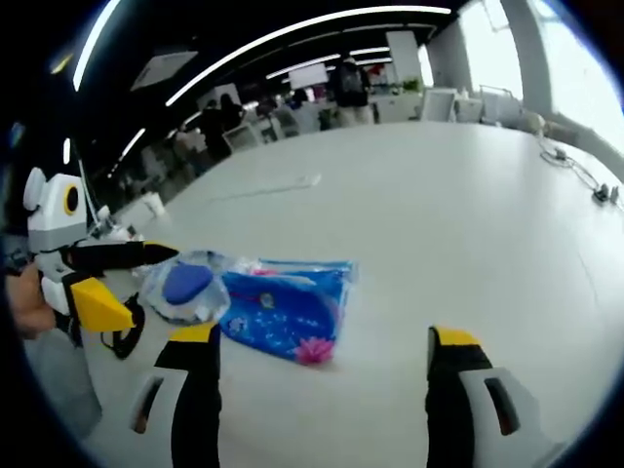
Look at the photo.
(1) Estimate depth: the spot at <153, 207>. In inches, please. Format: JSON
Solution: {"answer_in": 23.9}
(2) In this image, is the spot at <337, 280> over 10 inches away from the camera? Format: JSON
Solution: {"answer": false}
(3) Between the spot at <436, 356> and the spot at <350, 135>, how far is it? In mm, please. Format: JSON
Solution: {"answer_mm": 770}
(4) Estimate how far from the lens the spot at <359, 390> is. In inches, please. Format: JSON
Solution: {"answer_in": 4.7}
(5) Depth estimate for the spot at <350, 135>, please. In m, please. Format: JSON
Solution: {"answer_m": 0.701}
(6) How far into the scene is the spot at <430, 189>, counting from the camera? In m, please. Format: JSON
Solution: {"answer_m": 0.300}
